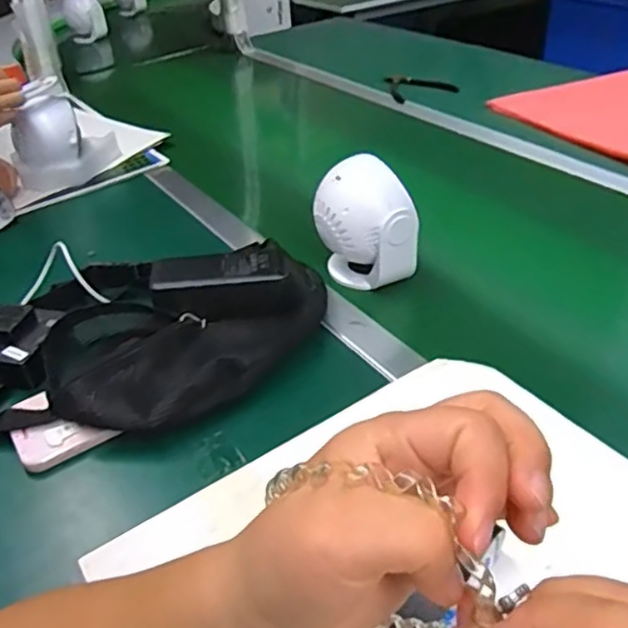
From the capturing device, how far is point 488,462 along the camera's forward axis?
0.190m

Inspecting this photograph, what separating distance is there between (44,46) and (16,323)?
0.961 meters

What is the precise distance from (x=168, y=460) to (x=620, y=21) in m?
2.094

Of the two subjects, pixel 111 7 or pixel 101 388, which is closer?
pixel 101 388

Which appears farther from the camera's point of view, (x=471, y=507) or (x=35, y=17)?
(x=35, y=17)

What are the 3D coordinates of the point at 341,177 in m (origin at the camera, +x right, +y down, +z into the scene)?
(0.025, -0.132, 0.613)

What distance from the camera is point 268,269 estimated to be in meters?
0.587

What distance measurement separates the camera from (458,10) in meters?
2.118

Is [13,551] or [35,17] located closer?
[13,551]

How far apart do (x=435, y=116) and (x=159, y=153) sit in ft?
1.528

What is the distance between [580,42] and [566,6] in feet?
0.443

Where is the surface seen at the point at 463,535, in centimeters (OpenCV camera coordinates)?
(4.1, 6.1, 18.1)

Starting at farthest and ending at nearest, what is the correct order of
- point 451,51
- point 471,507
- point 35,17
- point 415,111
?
1. point 451,51
2. point 35,17
3. point 415,111
4. point 471,507

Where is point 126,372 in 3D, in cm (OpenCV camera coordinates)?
(-16.2, 4.9, 53.5)

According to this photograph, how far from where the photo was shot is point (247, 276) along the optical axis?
0.583 m

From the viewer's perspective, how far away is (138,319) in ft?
1.930

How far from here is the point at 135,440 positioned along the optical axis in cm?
49.9

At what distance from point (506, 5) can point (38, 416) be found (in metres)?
2.172

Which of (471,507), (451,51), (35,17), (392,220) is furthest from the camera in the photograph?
(451,51)

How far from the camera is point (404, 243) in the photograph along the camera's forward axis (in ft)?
2.022

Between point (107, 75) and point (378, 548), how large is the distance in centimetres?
159.1

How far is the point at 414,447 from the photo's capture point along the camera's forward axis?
202 mm

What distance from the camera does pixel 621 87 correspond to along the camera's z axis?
3.557ft
